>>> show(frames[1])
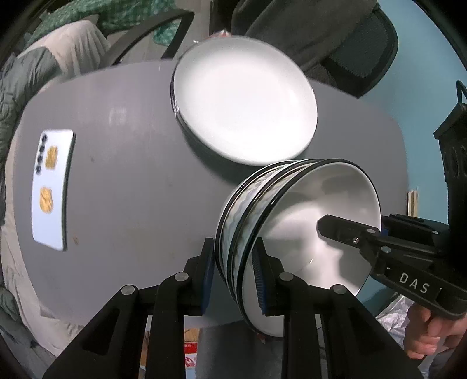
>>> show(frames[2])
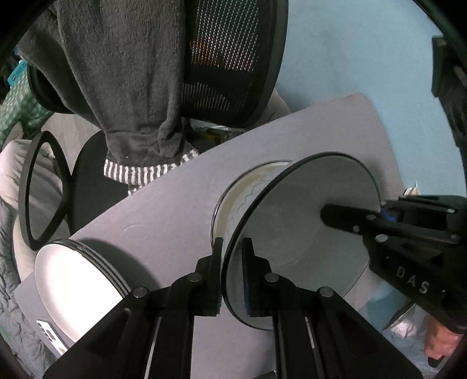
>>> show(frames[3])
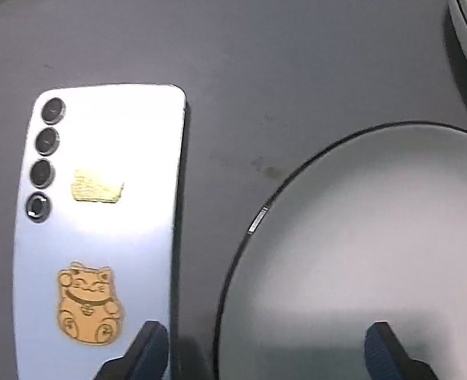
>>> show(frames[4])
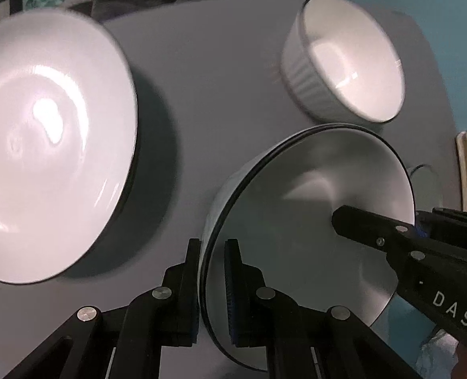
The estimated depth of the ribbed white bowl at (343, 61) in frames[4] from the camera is 0.205 metres.
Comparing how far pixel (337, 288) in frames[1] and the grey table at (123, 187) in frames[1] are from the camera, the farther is the grey table at (123, 187) in frames[1].
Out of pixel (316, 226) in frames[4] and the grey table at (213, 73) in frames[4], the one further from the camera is the grey table at (213, 73) in frames[4].
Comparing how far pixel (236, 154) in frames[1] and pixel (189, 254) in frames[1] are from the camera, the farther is pixel (189, 254) in frames[1].
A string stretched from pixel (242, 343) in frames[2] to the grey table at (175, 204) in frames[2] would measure 0.219 metres.
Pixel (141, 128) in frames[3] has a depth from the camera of 0.131 metres.
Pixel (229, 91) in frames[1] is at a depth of 0.178 metres.
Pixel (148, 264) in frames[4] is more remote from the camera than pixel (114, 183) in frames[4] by 0.033 metres.
